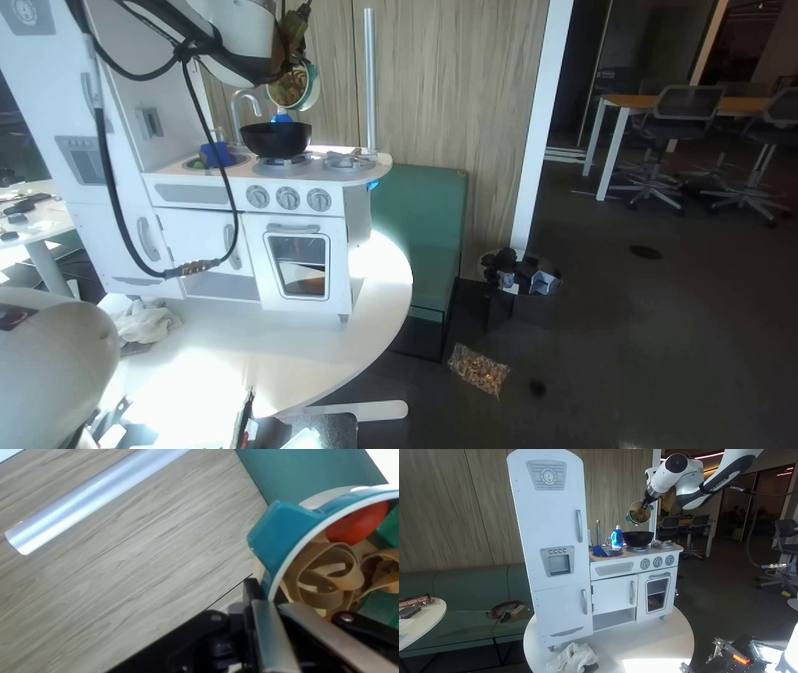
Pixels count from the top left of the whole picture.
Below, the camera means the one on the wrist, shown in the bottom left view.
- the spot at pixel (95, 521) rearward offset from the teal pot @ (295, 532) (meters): 1.21
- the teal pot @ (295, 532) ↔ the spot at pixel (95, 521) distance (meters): 1.33
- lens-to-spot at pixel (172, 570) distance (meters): 1.42
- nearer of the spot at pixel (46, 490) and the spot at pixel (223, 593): spot at pixel (46, 490)
